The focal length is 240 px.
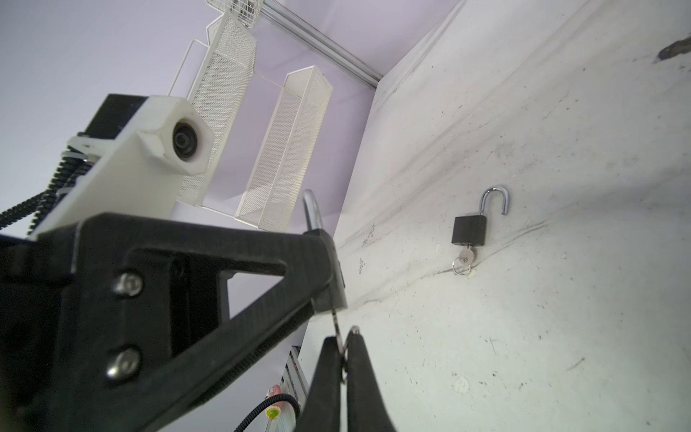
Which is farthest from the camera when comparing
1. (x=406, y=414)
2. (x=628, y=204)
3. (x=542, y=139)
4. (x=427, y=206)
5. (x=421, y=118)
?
(x=421, y=118)

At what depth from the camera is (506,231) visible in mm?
224

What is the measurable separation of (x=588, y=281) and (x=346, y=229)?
16.55 inches

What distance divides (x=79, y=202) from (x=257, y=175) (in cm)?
48.0

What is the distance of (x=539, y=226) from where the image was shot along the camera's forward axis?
0.202 meters

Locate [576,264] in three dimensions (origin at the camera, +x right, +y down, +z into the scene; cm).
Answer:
(16.7, 3.7, 17.2)

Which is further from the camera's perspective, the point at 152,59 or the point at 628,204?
the point at 152,59

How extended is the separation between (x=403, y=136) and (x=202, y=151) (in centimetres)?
38.5

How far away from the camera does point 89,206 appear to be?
10.0 cm

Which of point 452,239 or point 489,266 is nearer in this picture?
point 489,266

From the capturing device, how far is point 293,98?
1.931 ft

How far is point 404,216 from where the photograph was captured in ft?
1.218

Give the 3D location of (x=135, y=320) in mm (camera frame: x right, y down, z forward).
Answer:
(-62, 32, 73)

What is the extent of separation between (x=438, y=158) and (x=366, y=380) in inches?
12.79

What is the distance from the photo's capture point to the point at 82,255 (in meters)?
0.073

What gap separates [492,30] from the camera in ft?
1.084

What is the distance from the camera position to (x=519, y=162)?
23.5cm
